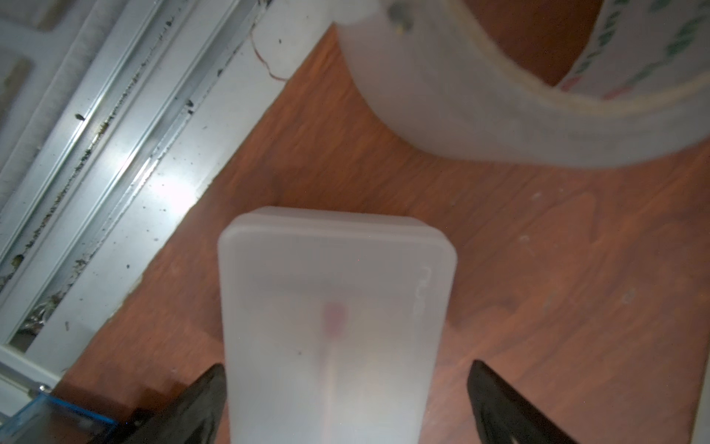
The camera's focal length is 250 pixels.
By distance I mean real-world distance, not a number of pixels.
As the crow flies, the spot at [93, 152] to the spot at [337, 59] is 10.1cm.
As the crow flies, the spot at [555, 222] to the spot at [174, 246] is 14.9cm.
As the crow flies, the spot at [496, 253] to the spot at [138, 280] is 14.4cm.
